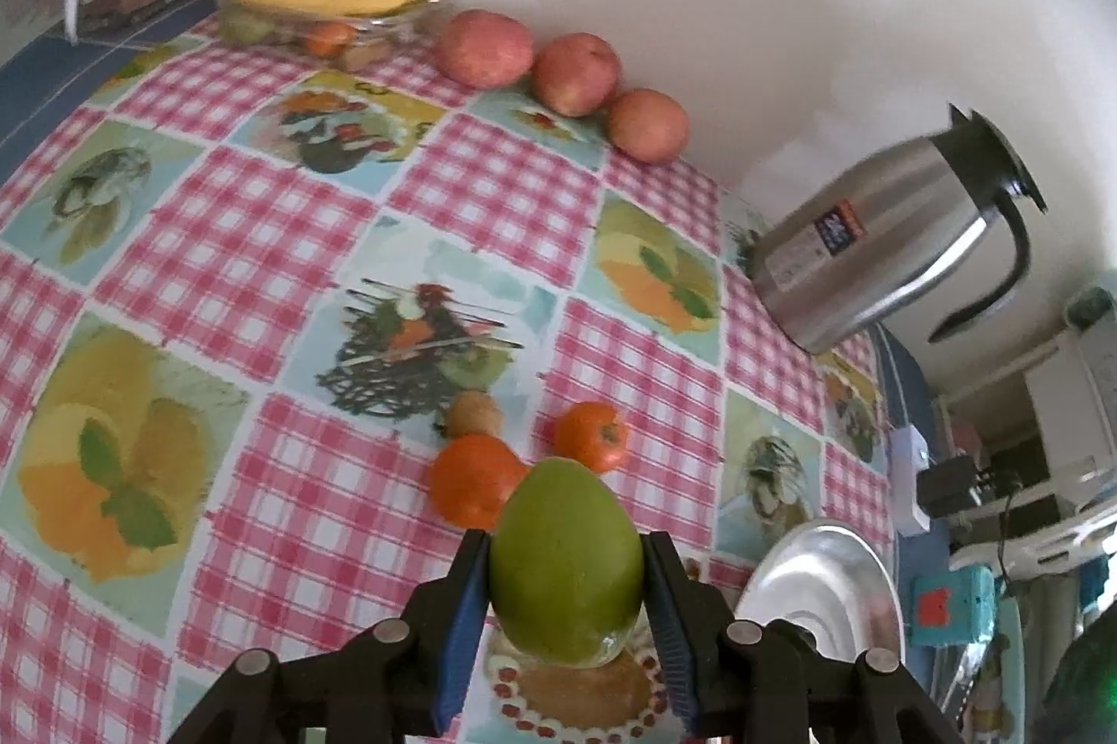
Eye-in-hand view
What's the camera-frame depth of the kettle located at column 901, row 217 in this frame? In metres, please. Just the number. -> 0.269
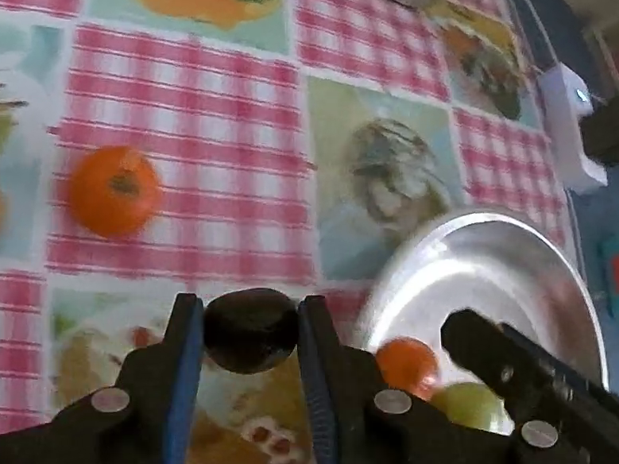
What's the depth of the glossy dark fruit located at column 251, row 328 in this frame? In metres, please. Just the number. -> 0.123
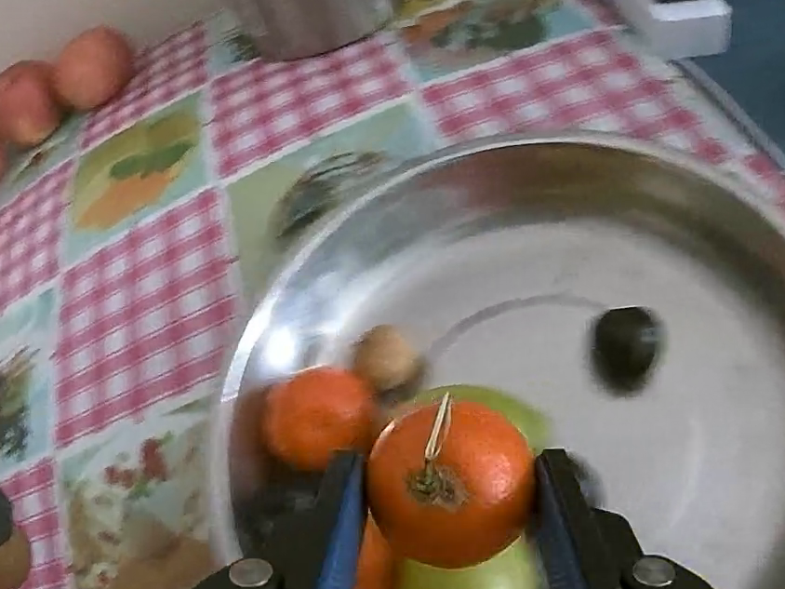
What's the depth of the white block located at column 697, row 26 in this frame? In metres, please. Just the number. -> 0.263
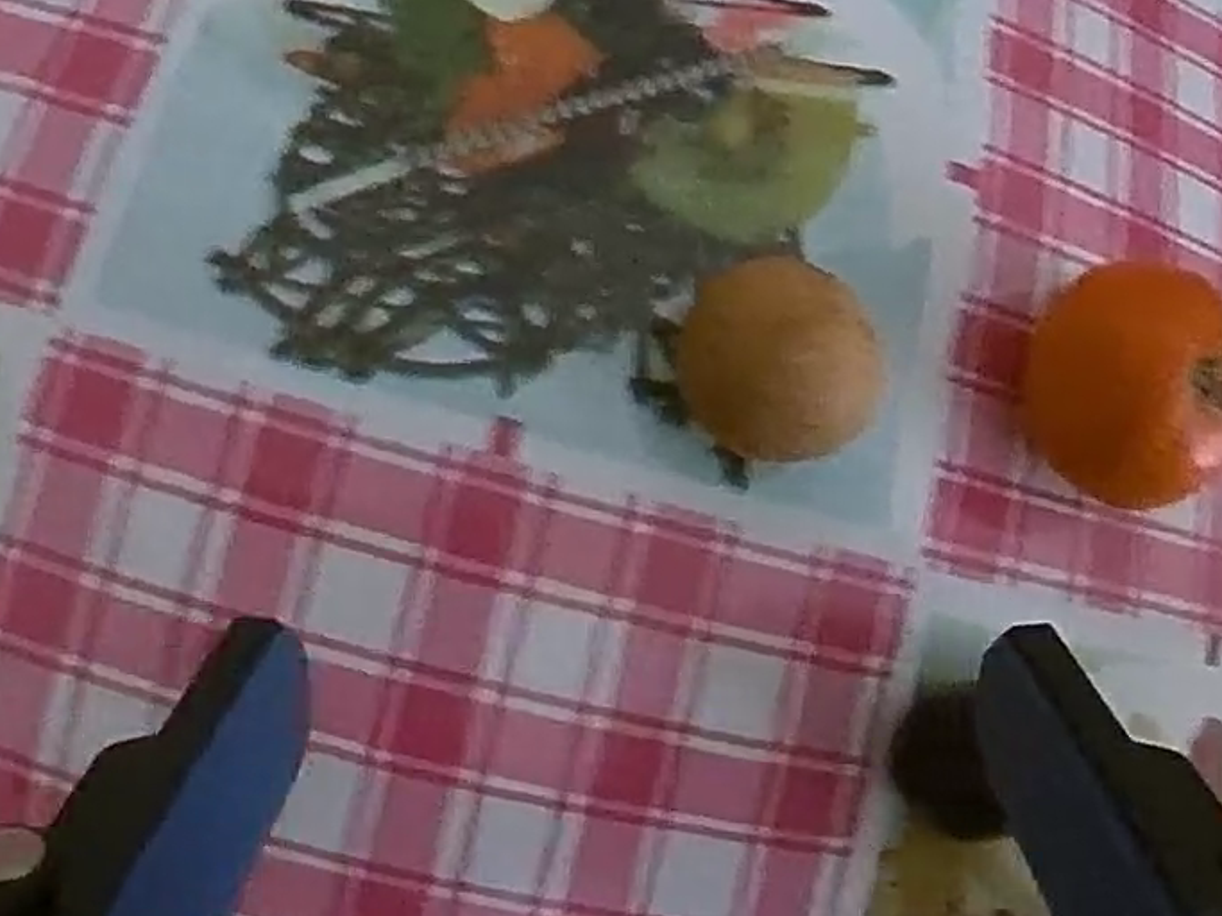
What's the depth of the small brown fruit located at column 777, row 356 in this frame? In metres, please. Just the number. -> 0.132
